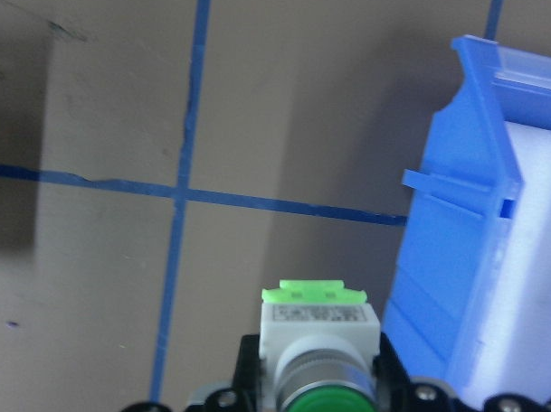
Give me the depth of the blue bin @ (483, 258).
a. 9.8 inches
b. 5.0 inches
Answer: a. 9.8 inches
The button @ (320, 333) vs pixel (546, 244): is the first one nearer the camera?
a. No
b. Yes
Answer: b. Yes
How far apart are the blue bin @ (483, 258) and the button @ (320, 333) in real space, point to point?
a. 22.2 inches
b. 11.5 inches
c. 43.0 inches
d. 5.9 inches
Answer: d. 5.9 inches
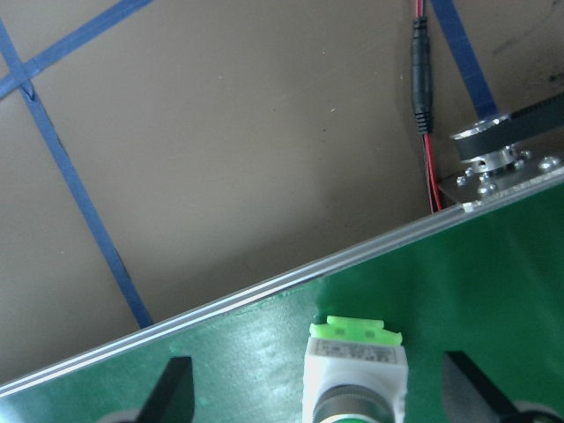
Give me the depth of pixel (281, 39).
a. 9.0 inches
b. 30.2 inches
c. 13.5 inches
d. 20.2 inches
Answer: a. 9.0 inches
Pixel (397, 102) vs the button @ (355, 370): is the first one nearer the camera?
a. No
b. Yes
Answer: a. No
How far apart are the button @ (355, 370) and pixel (281, 39) in real space, point to point?
a. 19.5 inches
b. 11.7 inches
c. 7.0 inches
d. 4.2 inches
Answer: c. 7.0 inches
